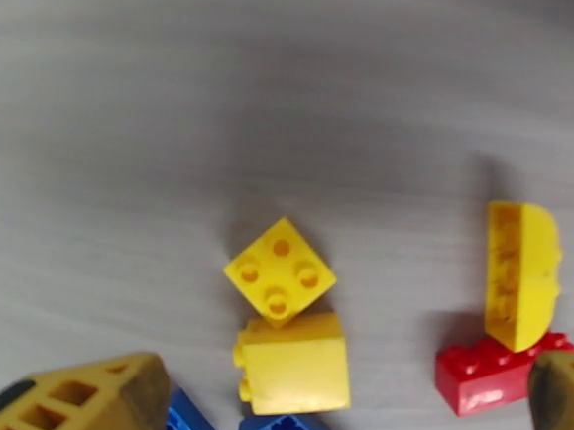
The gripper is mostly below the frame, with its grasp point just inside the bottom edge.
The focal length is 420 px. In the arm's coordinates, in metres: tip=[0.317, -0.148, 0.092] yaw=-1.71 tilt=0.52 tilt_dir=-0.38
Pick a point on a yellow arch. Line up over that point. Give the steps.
Yellow arch: at (521, 272)
Where the gripper would land: (317, 301)
Error right in the picture: about 0.081 m
Error up in the picture: about 0.014 m
Picture right, in the arm's axes = (cos(yaw), sin(yaw)) = (cos(-1.71), sin(-1.71)) = (-0.139, -0.990)
Picture up, in the arm's axes = (-sin(yaw), cos(yaw)) = (0.990, -0.139)
Move = error right * picture right + error up * picture up = 0.081 * (-0.139, -0.990) + 0.014 * (0.990, -0.139) = (0.003, -0.082) m
Target = tip + move = (0.317, -0.148) + (0.003, -0.082) = (0.320, -0.230) m
Distance to move = sqrt(0.003^2 + (-0.082)^2) = 0.082 m
Already lined up (within 0.02 m)? 0.082 >= 0.02, so no
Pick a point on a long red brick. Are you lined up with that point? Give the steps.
Long red brick: at (495, 376)
Where the gripper would land: (317, 301)
Error right in the picture: about 0.072 m
Error up in the picture: about -0.031 m
Picture right, in the arm's axes = (cos(yaw), sin(yaw)) = (cos(-1.71), sin(-1.71)) = (-0.139, -0.990)
Picture up, in the arm's axes = (-sin(yaw), cos(yaw)) = (0.990, -0.139)
Move = error right * picture right + error up * picture up = 0.072 * (-0.139, -0.990) + (-0.031) * (0.990, -0.139) = (-0.041, -0.067) m
Target = tip + move = (0.317, -0.148) + (-0.041, -0.067) = (0.276, -0.215) m
Distance to move = sqrt((-0.041)^2 + (-0.067)^2) = 0.079 m
Lined up (within 0.02 m)? 0.079 >= 0.02, so no
